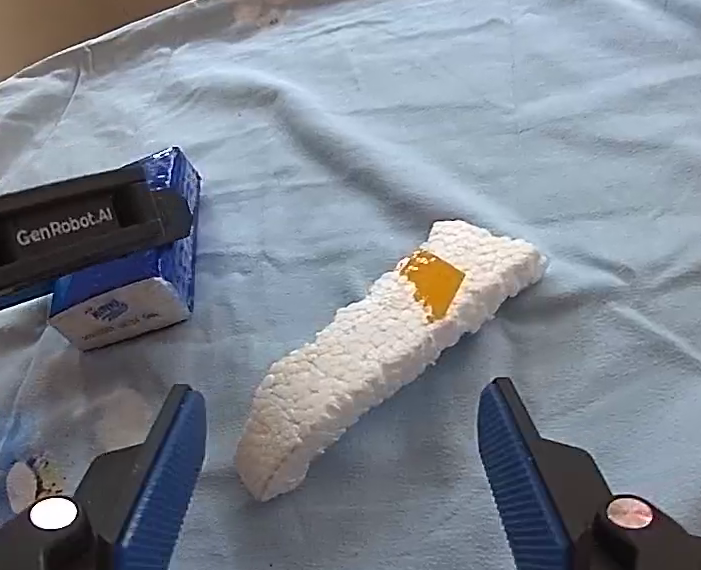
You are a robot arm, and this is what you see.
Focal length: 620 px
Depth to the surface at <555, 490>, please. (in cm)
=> I'd say 8.5 cm.
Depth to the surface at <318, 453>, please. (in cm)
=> I'd say 15.6 cm.
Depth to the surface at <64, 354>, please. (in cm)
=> I'd say 22.9 cm.
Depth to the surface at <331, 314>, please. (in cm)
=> I'd say 19.5 cm.
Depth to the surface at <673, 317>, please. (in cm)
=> I'd say 14.9 cm.
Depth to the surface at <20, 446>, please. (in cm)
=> I'd say 20.6 cm.
